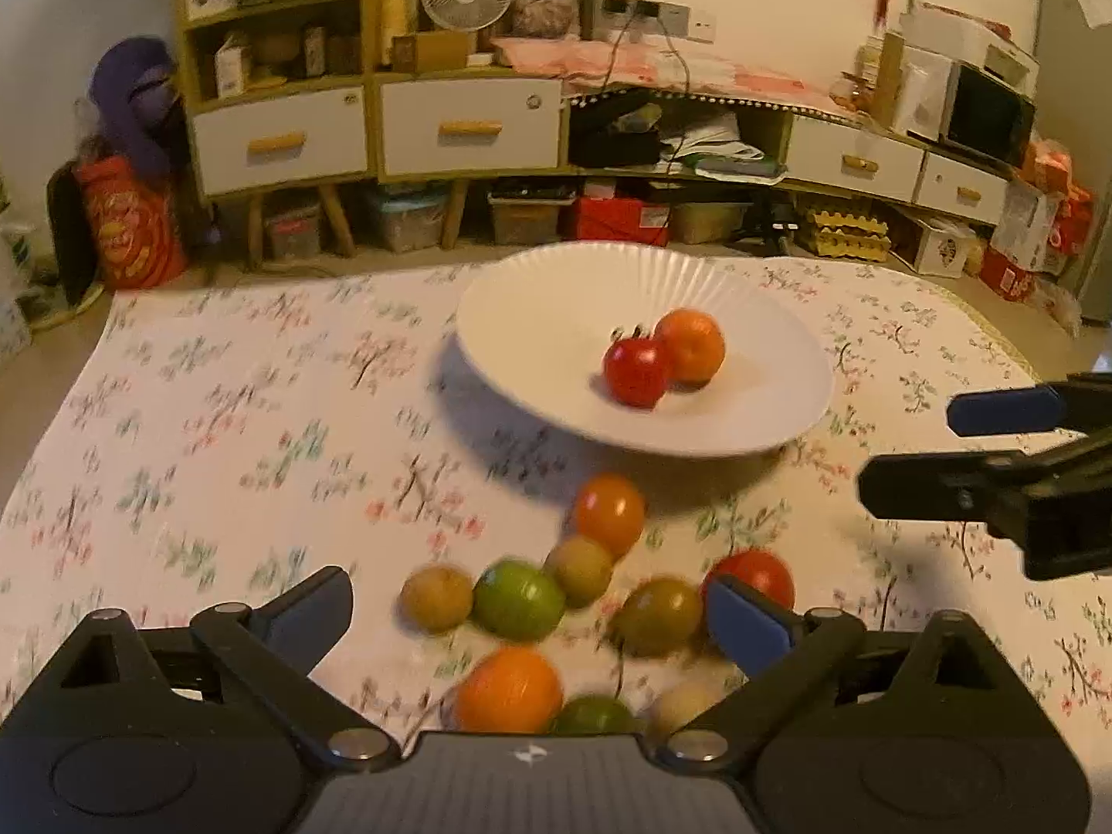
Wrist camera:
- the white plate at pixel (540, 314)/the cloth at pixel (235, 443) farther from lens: white plate
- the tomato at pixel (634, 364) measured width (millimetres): 36
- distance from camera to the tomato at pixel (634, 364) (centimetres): 29.0
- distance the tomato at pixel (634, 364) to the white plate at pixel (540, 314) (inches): 3.0
